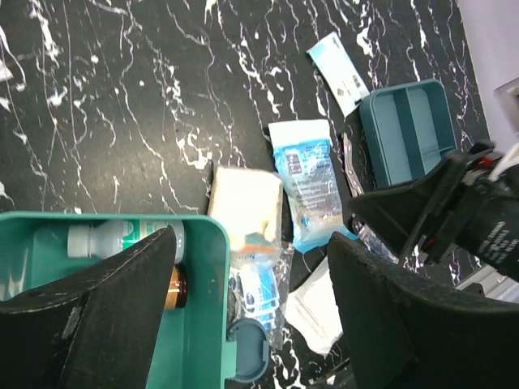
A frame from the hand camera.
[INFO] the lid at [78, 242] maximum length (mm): 27
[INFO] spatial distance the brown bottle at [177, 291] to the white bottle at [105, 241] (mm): 79
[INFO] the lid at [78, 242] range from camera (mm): 272
